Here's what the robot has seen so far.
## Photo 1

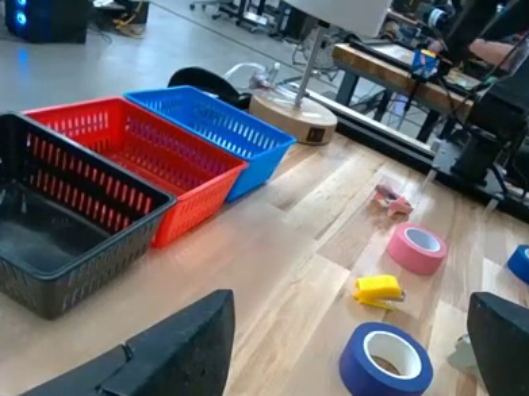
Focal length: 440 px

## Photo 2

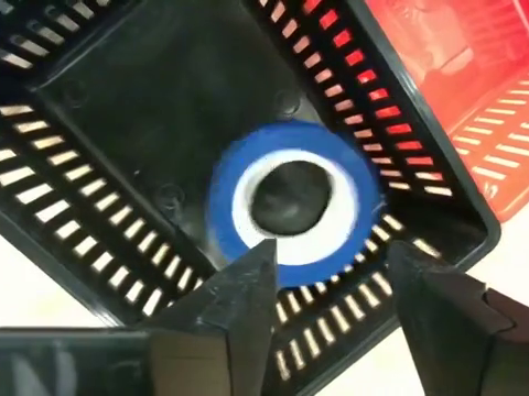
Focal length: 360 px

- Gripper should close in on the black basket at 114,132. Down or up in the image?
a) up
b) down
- a) up
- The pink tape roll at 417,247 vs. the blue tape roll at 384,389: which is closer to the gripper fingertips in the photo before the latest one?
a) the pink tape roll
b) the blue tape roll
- b) the blue tape roll
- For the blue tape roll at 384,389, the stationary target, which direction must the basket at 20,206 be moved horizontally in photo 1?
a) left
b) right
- b) right
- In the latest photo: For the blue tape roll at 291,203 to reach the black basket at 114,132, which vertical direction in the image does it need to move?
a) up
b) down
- a) up
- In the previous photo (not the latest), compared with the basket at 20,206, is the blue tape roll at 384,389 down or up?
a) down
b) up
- a) down
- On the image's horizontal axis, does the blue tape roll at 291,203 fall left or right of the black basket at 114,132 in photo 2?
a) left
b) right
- b) right
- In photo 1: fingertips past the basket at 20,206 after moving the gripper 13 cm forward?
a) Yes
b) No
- b) No
